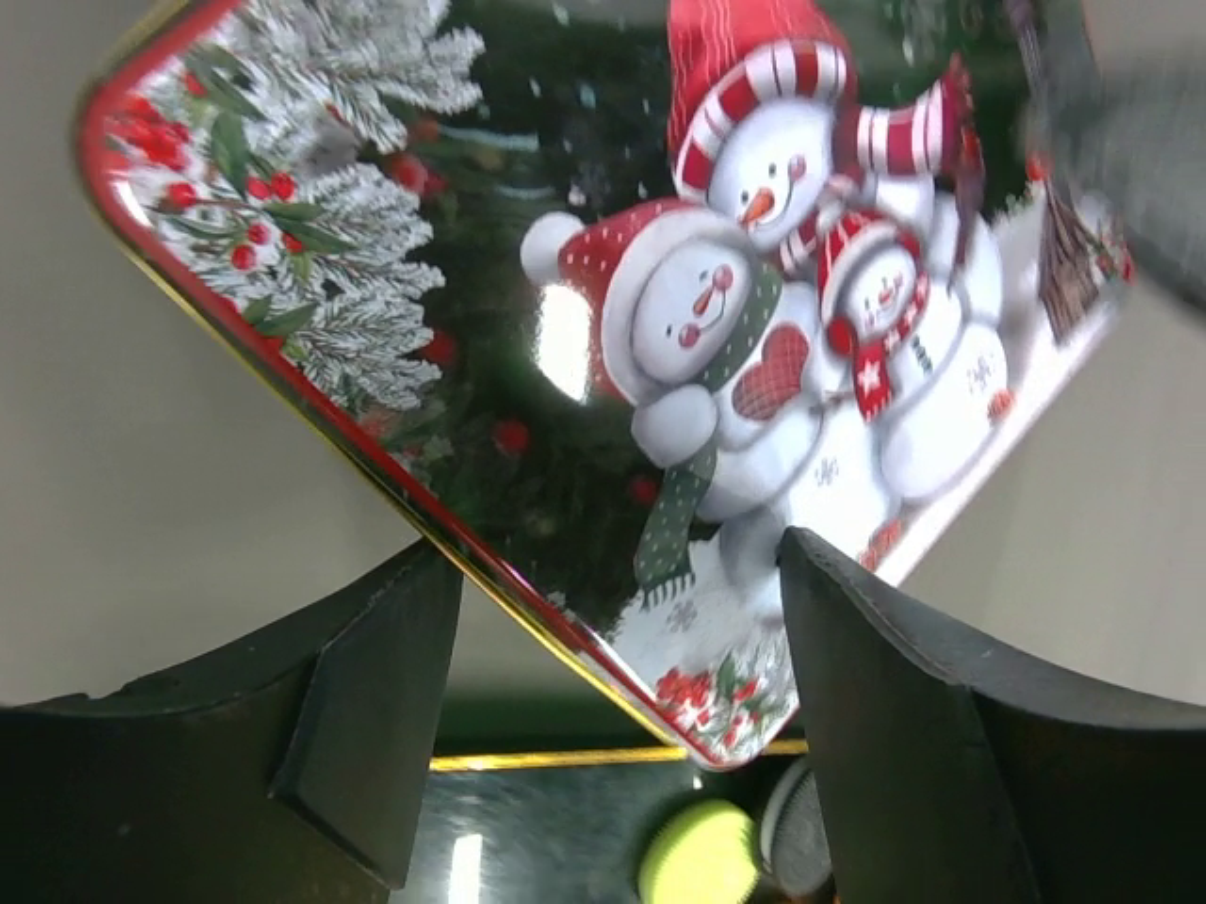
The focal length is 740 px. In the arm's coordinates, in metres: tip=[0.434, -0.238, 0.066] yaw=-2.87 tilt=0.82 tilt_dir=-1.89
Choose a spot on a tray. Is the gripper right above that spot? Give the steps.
Tray: at (428, 206)
Where the gripper would land: (617, 547)
Offset right in the picture ≈ -0.040 m
Offset up in the picture ≈ 0.063 m
Picture right, in the arm's axes = (cos(yaw), sin(yaw)) = (cos(-2.87), sin(-2.87)) = (-0.963, -0.268)
Picture up, in the arm's axes = (-sin(yaw), cos(yaw)) = (0.268, -0.963)
Move = offset right · picture right + offset up · picture up = -0.040 · (-0.963, -0.268) + 0.063 · (0.268, -0.963) = (0.055, -0.050) m
Goal = tip + move = (0.434, -0.238) + (0.055, -0.050) = (0.489, -0.288) m
Length of the move = √(0.055² + (-0.050)²) = 0.074 m
Lined up (within 0.02 m)? 0.074 ≥ 0.02, so no
